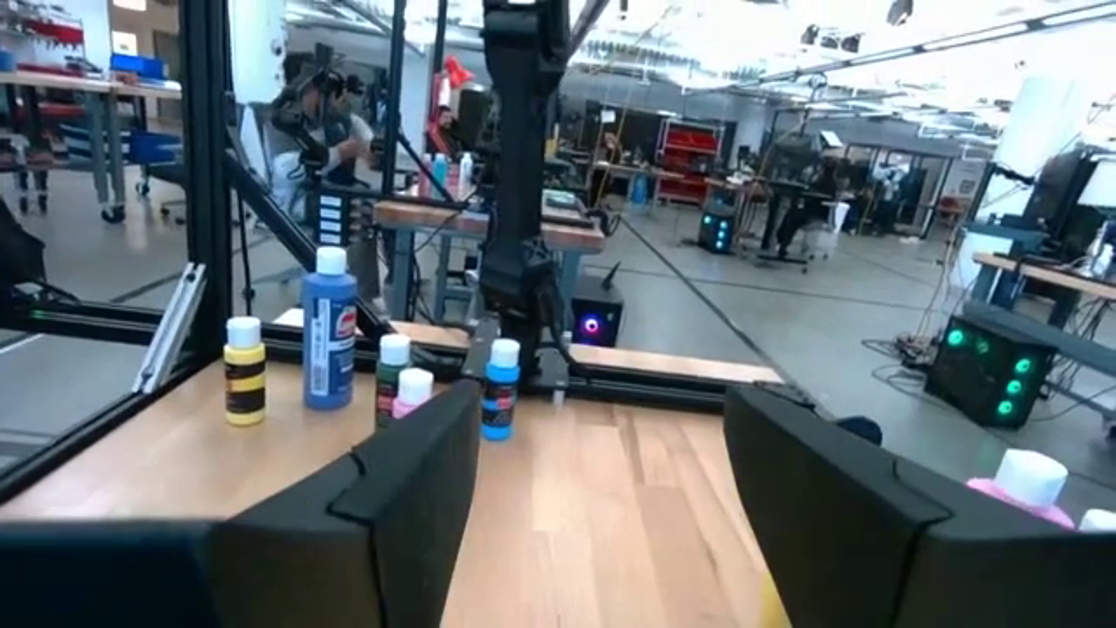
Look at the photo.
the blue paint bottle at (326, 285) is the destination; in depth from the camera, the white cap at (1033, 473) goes farther
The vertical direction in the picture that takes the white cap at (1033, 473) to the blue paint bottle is up.
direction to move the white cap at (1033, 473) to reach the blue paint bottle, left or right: left
